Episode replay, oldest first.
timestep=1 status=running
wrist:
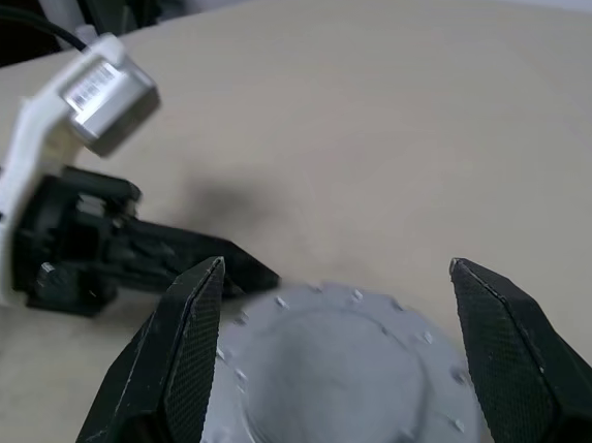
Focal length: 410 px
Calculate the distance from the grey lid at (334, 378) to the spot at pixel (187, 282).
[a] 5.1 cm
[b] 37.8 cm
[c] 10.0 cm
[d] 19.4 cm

a

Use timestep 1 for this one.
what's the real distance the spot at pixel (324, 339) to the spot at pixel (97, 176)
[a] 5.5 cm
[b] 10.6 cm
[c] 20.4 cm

b

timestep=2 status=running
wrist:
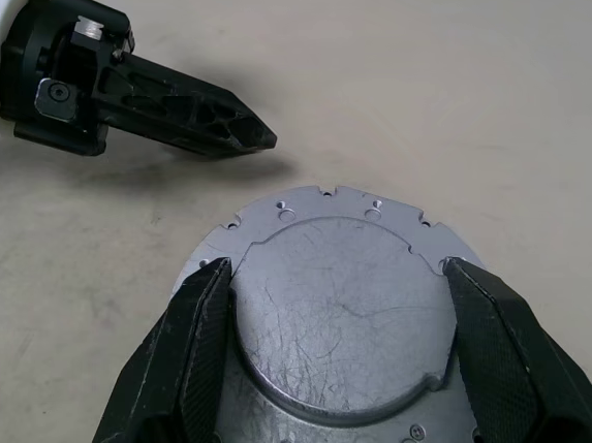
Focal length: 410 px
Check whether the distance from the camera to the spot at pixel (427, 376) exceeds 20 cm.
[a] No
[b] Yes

a

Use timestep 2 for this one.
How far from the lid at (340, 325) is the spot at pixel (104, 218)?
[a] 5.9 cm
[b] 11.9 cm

b

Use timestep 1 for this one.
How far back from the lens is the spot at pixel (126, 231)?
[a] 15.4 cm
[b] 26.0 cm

a

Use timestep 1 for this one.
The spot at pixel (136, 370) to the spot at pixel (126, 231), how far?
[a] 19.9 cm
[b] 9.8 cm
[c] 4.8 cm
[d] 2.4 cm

b

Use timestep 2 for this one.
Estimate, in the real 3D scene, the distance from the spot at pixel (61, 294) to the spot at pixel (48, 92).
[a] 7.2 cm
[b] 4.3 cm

a

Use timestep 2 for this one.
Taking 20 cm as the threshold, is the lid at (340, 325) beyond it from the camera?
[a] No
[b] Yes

a

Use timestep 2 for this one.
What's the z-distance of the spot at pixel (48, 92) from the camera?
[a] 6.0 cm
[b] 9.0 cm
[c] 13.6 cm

c

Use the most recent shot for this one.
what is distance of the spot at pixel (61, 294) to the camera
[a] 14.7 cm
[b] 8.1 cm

a

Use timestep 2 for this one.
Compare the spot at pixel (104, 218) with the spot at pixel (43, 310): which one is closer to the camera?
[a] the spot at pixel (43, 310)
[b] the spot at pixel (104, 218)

a

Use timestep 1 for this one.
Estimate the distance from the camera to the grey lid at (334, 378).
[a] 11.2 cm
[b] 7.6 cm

a

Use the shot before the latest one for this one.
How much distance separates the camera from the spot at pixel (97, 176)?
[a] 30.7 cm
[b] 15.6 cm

b

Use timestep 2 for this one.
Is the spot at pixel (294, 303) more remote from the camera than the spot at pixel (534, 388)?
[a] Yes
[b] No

a

